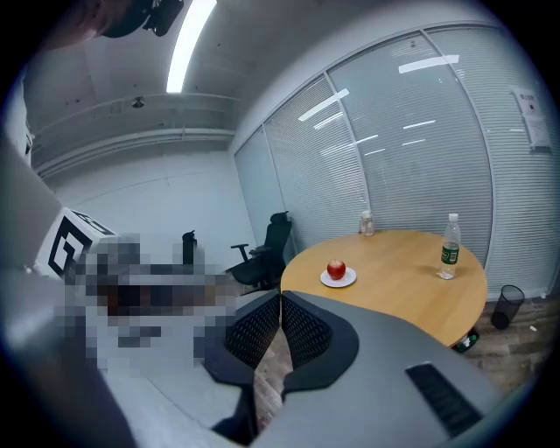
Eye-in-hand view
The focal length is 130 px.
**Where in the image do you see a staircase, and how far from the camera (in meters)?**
I can't spot any staircase.

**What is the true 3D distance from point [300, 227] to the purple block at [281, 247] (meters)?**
I can't see the purple block here.

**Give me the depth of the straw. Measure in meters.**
I don't see any straw in this image.

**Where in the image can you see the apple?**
[336, 270]

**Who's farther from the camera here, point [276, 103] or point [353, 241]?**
Point [276, 103].

